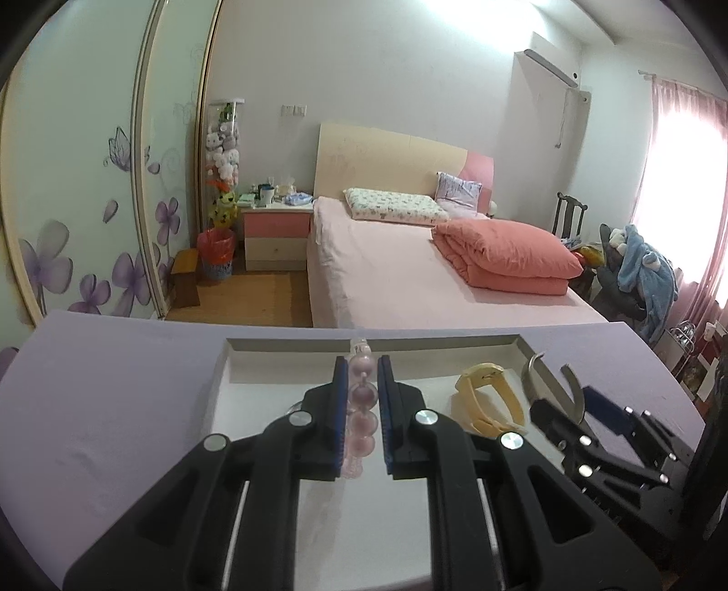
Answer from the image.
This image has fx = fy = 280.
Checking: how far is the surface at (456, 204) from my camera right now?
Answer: Looks like 198.3 centimeters.
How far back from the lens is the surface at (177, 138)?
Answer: Looks like 119.5 centimeters.
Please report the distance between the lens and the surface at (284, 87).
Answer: 149.6 centimeters or so.
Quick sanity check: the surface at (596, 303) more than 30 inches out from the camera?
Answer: Yep.
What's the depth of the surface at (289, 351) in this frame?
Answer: About 24.8 centimeters.
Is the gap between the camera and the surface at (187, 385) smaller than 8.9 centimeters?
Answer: Nope.
